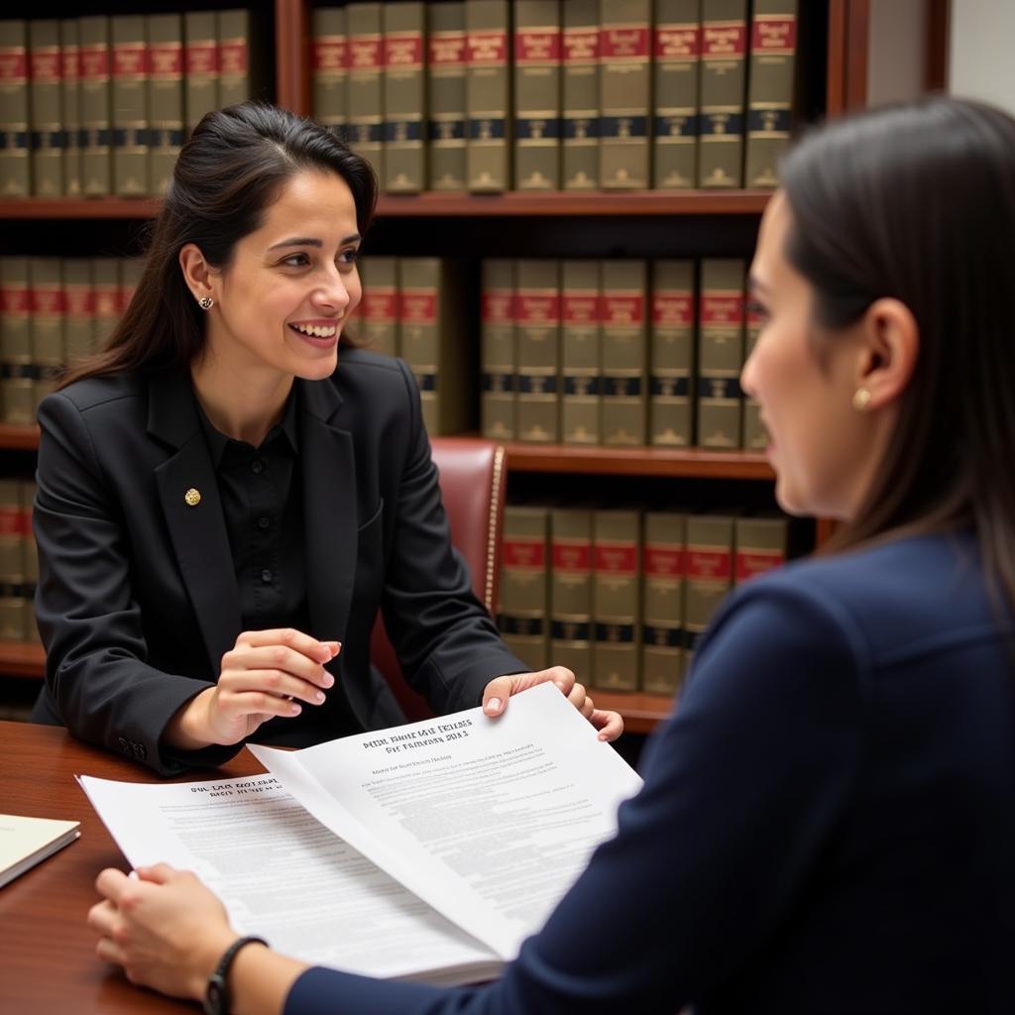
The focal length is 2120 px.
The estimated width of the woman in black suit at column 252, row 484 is 1.3 ft.
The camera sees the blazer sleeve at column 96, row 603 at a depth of 6.5 ft.
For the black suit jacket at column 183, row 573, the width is 1.4 ft.
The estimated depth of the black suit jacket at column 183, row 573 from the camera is 6.8 ft.
